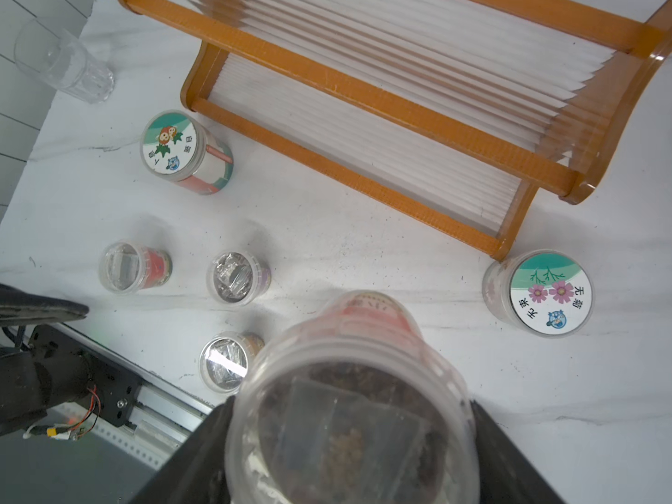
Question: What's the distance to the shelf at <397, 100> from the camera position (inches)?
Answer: 11

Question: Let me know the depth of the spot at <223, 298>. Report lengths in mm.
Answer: 402

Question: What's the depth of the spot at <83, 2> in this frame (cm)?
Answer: 59

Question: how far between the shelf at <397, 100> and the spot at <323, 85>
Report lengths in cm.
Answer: 7

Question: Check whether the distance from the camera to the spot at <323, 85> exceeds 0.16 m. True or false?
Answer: True.

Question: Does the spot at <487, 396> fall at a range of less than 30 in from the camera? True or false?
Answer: True.

